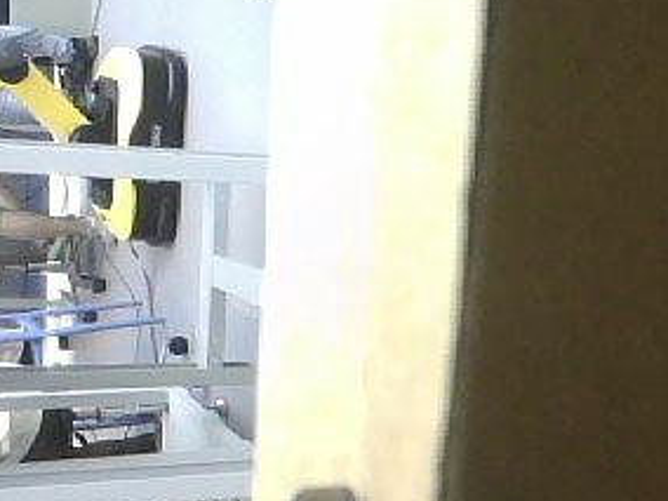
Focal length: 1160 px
Figure out whether the surface at (179, 241) or the surface at (511, 398) is nearer the camera. -> The surface at (511, 398)
Distance from the surface at (222, 316) to the surface at (222, 212)? (in m) -> ~0.36 m
Can you tell how far the surface at (403, 499) is from the camera? (in m) -> ~0.10 m
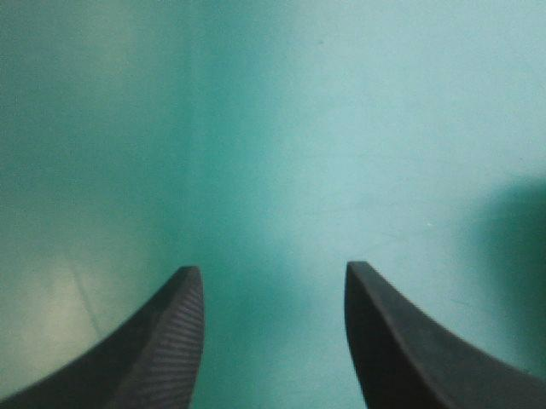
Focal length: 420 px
Distance from the surface at (524, 221) to the surface at (468, 118)? (in m) -> ~0.07 m
Can you tell how far the surface at (430, 382) is from the camera? (in m) -> ~0.06 m
